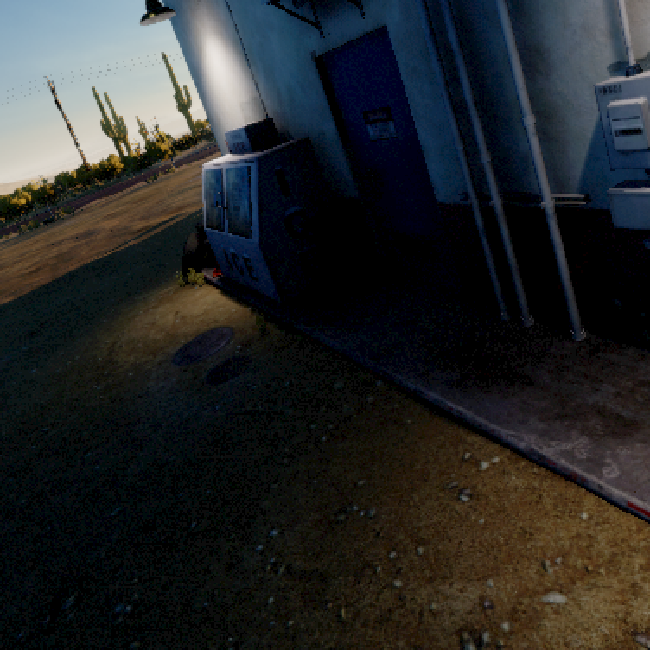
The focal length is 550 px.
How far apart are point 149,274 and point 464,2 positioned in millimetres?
8058

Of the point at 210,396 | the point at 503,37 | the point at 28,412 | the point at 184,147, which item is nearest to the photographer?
the point at 503,37

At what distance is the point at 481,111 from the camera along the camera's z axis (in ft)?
11.0

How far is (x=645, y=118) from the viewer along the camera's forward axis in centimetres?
239

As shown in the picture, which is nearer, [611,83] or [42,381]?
[611,83]

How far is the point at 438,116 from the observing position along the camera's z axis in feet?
12.1

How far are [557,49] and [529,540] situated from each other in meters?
2.34

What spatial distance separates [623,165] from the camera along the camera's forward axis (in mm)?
2629

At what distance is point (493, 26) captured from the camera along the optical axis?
2.94m

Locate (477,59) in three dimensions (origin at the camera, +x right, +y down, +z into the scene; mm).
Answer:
(924, -1610, 3154)

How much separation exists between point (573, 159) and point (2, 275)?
1757 centimetres

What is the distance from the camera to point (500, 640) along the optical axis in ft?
7.35

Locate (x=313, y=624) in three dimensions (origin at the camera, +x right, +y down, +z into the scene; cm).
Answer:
(-5, 124, 259)

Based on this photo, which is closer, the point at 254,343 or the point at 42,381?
the point at 254,343

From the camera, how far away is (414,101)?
12.5ft

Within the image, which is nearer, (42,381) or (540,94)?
(540,94)

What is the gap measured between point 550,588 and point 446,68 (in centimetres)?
286

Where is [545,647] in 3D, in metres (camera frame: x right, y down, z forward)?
(0.76, 1.09, 2.14)

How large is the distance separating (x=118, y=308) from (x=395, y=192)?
5.44 m

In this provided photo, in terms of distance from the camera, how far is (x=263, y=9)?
4.94m

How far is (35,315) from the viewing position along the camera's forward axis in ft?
33.9

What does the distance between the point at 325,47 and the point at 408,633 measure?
408 centimetres

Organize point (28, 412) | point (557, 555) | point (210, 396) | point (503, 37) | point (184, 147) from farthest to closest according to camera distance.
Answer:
point (184, 147) > point (28, 412) > point (210, 396) > point (503, 37) > point (557, 555)
